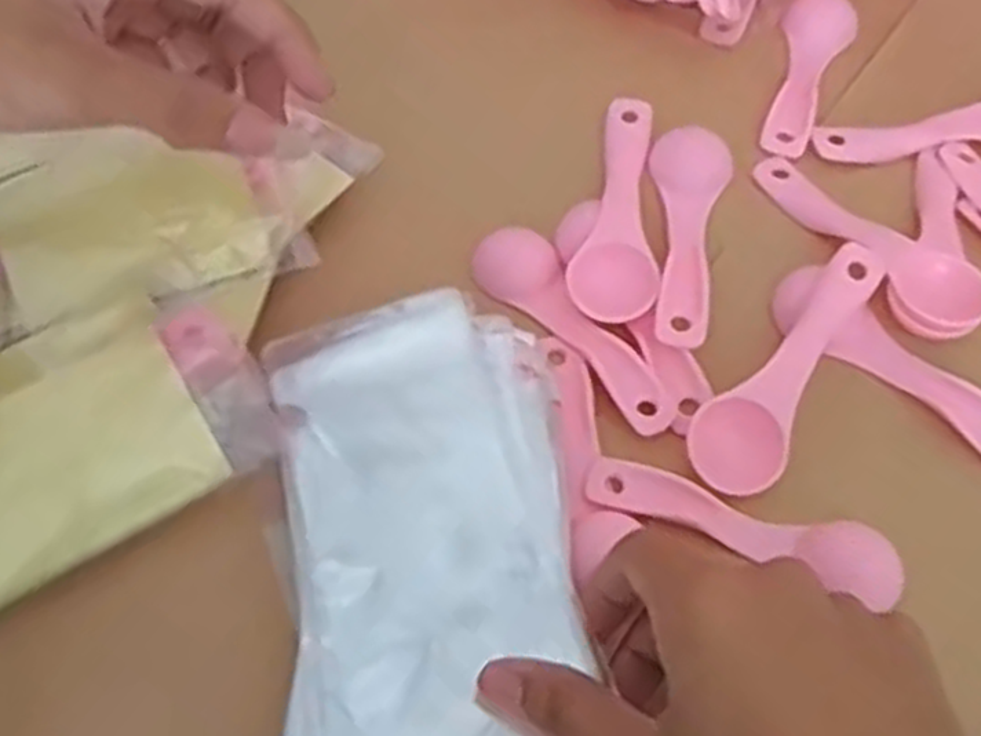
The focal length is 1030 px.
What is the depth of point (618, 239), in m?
0.425
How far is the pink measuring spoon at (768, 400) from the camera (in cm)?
38.7
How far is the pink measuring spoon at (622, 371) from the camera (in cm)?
41.1
